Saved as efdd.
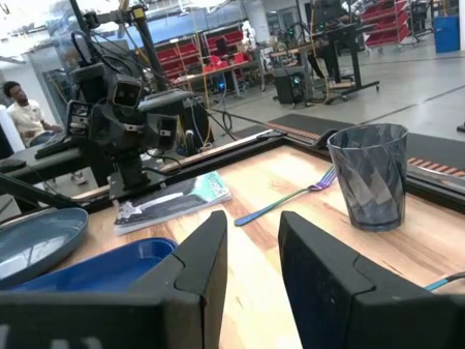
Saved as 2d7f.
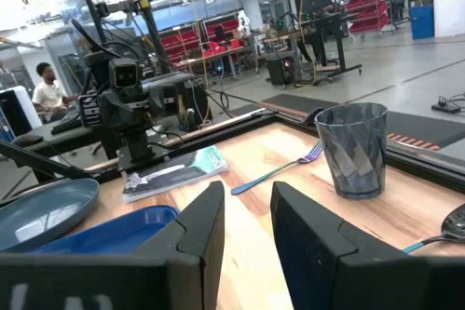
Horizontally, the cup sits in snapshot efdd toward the right.
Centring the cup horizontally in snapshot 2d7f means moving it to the left.
